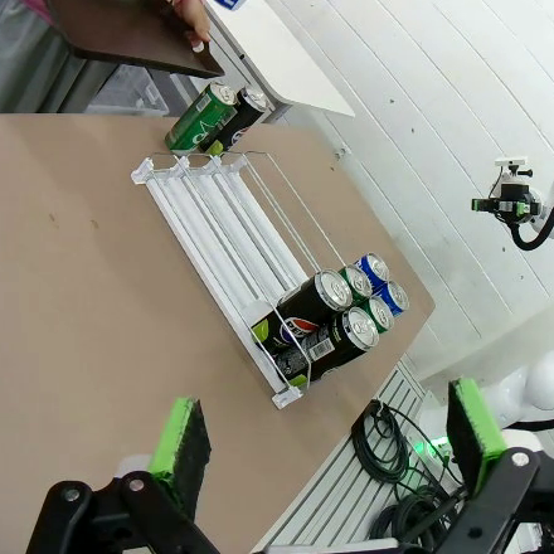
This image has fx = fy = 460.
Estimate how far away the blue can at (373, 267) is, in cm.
66.4
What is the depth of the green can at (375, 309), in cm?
62.2
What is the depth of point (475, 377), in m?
2.16
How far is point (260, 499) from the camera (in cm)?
46.0
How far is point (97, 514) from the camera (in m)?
0.08
